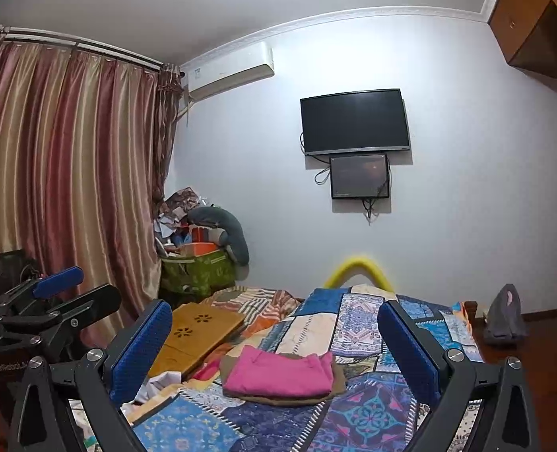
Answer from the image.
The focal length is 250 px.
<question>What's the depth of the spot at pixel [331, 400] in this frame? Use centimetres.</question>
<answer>41.8</answer>
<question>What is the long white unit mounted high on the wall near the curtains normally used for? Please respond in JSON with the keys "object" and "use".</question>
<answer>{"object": "air conditioner", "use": "cooling the air in a room"}</answer>
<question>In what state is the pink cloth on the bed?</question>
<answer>Folded</answer>
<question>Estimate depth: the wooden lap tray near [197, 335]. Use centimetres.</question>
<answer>85.3</answer>
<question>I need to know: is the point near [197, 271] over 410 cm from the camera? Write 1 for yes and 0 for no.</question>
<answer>0</answer>
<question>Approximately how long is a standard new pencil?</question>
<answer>About 19 centimetres</answer>
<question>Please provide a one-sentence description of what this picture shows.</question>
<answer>The picture shows a bedroom with a patterned patchwork cover on the bed, folded fabric lying on it, striped curtains to the left and screens mounted on a pale wall, with the gripper's blue-padded fingers in the foreground.</answer>
